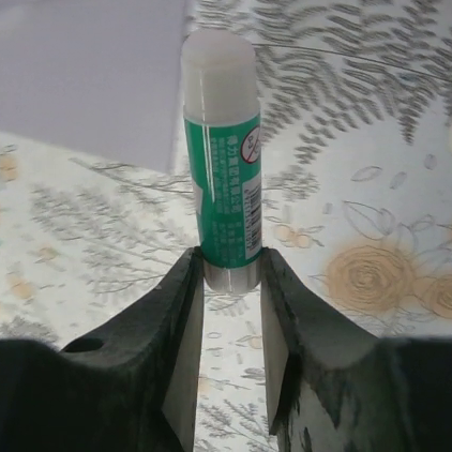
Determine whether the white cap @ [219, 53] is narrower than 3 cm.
yes
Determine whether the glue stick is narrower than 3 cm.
yes
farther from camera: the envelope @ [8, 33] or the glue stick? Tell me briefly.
The farther one is the envelope.
